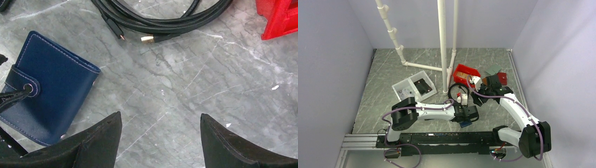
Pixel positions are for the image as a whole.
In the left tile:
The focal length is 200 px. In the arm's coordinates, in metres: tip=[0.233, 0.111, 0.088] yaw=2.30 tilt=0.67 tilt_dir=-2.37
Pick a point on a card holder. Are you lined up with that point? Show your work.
Card holder: at (55, 93)
Spot straight below the gripper: (164, 93)
Gap right in the picture ≈ -0.114 m
Gap up in the picture ≈ 0.005 m
Picture right, in the arm's axes = (cos(yaw), sin(yaw)) = (cos(2.30), sin(2.30)) = (-0.666, 0.746)
Picture up, in the arm's axes = (-sin(yaw), cos(yaw)) = (-0.746, -0.666)
Move = gap right × picture right + gap up × picture up = -0.114 × (-0.666, 0.746) + 0.005 × (-0.746, -0.666) = (0.072, -0.088) m
New position = tip + move = (0.233, 0.111) + (0.072, -0.088) = (0.305, 0.023) m
Distance to move = √(0.072² + (-0.088)²) = 0.114 m
Lined up (within 0.02 m)? 0.114 ≥ 0.02, so no
